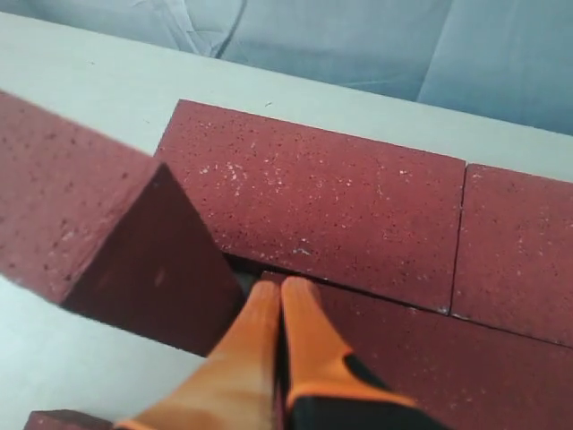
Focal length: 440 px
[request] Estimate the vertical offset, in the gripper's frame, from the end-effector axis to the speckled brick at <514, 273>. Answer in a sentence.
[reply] Move 8.3 cm down.
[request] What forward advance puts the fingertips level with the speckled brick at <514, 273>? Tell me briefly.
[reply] Something like 16.2 cm.
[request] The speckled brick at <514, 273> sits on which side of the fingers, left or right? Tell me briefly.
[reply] Confirmed: right.
